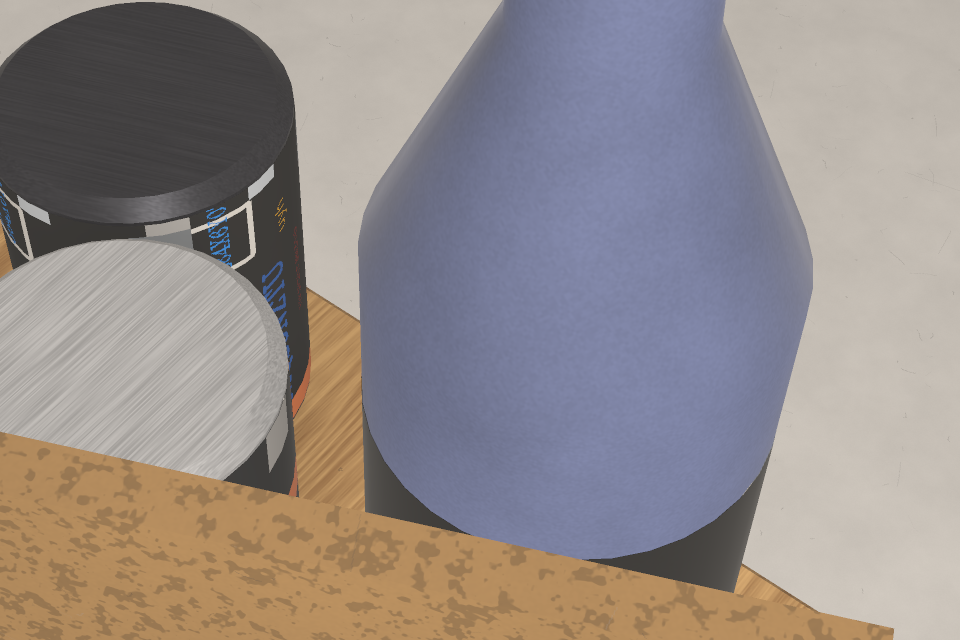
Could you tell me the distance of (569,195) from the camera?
0.881 ft

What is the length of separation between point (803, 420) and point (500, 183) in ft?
3.393

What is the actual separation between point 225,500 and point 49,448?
2.5 centimetres

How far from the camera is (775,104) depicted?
1.475m

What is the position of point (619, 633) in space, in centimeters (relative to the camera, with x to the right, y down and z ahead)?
(1.7, 3.8, 22.6)

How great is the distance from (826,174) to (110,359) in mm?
1102

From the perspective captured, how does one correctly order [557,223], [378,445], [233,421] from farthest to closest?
[233,421], [378,445], [557,223]

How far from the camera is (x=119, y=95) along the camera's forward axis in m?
0.438

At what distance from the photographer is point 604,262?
0.273 m

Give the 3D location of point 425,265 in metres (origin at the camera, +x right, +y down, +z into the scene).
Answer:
(-0.008, -0.008, 0.287)

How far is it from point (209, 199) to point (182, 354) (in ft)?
0.155

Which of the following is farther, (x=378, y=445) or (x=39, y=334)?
(x=39, y=334)

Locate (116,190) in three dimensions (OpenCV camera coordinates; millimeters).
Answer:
(-82, -29, 418)

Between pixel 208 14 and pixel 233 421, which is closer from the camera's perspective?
pixel 233 421

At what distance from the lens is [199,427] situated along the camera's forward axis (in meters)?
0.378

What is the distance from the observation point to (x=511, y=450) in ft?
0.962

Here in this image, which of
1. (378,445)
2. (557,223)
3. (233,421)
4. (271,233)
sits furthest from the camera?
(271,233)

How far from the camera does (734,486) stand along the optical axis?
0.317 meters

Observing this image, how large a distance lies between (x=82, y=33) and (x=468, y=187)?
20.4 cm

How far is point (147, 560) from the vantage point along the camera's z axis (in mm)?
240

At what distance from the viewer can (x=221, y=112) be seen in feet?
1.428

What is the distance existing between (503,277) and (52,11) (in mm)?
1312

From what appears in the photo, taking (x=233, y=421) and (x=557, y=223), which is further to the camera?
(x=233, y=421)
